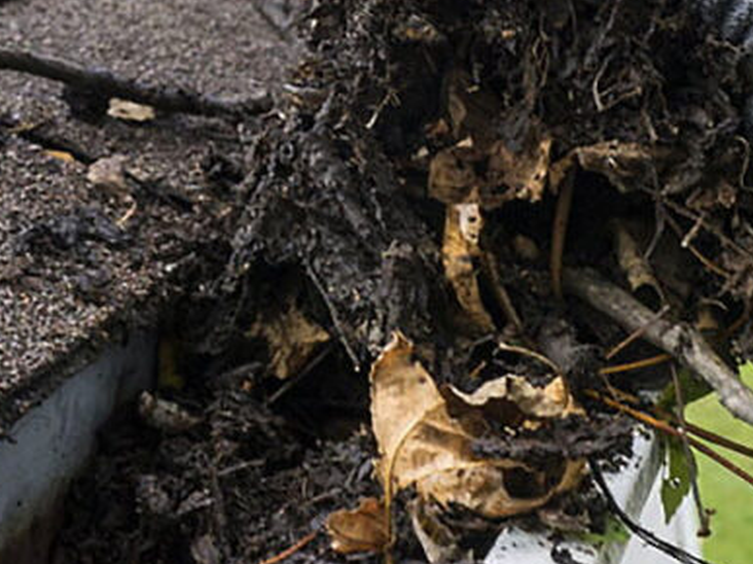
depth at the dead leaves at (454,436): 15.2 inches
